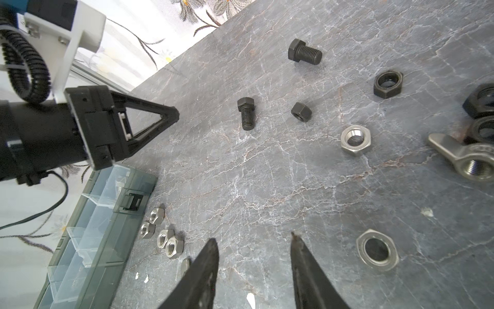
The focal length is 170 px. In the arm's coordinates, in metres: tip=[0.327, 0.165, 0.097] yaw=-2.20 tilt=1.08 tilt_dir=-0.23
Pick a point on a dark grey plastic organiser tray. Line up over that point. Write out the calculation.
Dark grey plastic organiser tray: at (117, 241)
Where the gripper would land: (307, 247)
Error right in the picture: about -0.312 m
Error up in the picture: about 0.009 m
Picture right, in the arm's axes = (cos(yaw), sin(yaw)) = (cos(-2.20), sin(-2.20)) = (-0.589, -0.808)
Picture up, in the arm's axes = (-sin(yaw), cos(yaw)) = (0.808, -0.589)
Move = error right * picture right + error up * picture up = -0.312 * (-0.589, -0.808) + 0.009 * (0.808, -0.589) = (0.191, 0.247) m
Goal = tip + move = (0.327, 0.165) + (0.191, 0.247) = (0.518, 0.412) m
Distance to move = sqrt(0.191^2 + 0.247^2) = 0.312 m
Lined up already (within 0.02 m)? 0.312 >= 0.02, so no
